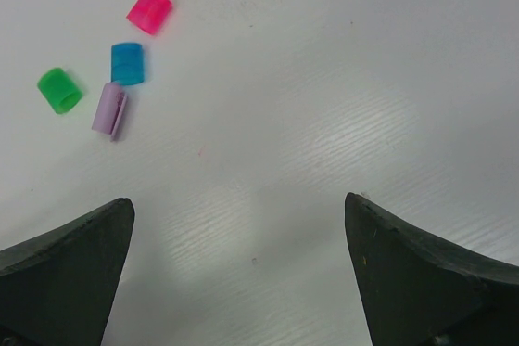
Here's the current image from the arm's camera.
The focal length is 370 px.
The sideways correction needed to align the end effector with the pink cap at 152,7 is 7.1 centimeters to the left.
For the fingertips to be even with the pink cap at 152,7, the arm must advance 19.6 centimeters.
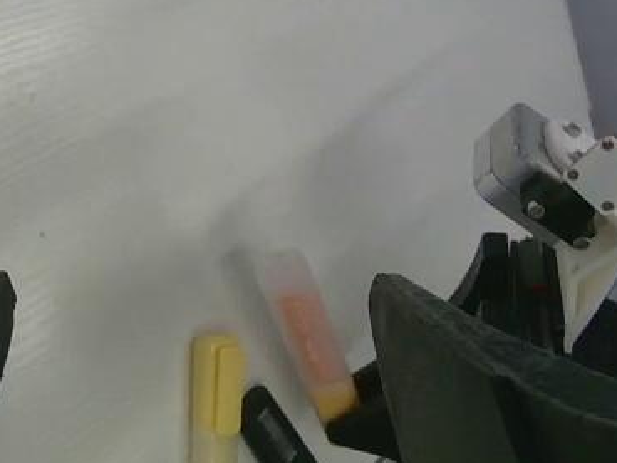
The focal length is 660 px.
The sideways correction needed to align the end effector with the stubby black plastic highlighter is 3.4 centimeters to the right.
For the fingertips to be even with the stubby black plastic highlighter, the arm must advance 3.5 centimeters.
